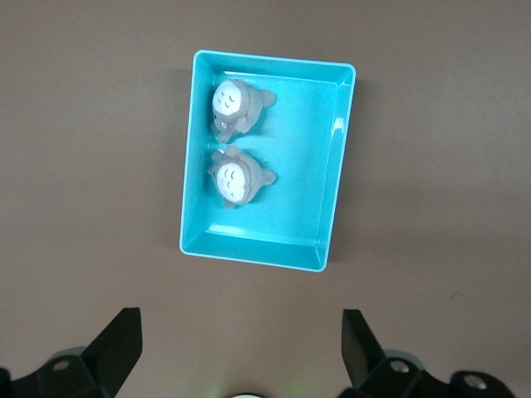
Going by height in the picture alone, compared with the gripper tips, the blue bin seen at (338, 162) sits higher.
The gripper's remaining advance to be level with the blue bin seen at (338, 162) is 36.5 cm.
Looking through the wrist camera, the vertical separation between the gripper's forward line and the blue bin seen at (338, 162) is 8.9 cm up.
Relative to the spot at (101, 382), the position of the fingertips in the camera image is higher.
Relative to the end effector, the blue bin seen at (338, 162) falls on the right.
